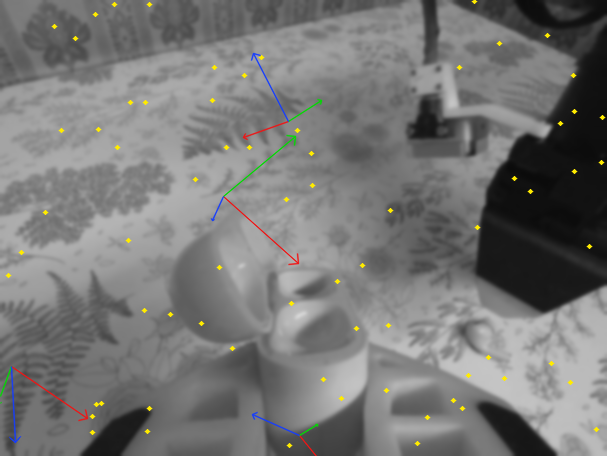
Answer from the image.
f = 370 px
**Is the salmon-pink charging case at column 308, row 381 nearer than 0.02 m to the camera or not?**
No

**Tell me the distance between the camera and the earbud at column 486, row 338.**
It's 0.25 m away.

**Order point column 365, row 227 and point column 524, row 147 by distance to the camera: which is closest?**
point column 524, row 147

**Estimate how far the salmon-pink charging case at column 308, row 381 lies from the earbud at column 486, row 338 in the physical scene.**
That's roughly 0.23 m.

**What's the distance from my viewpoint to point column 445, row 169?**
Depth: 0.37 m.

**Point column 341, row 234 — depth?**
About 0.30 m from the camera.

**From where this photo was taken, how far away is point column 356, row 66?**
Somewhere near 0.49 m.

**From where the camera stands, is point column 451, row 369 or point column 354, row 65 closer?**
Point column 451, row 369.

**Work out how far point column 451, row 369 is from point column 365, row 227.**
Best guess: 0.12 m.

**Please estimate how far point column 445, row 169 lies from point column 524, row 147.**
approx 0.21 m

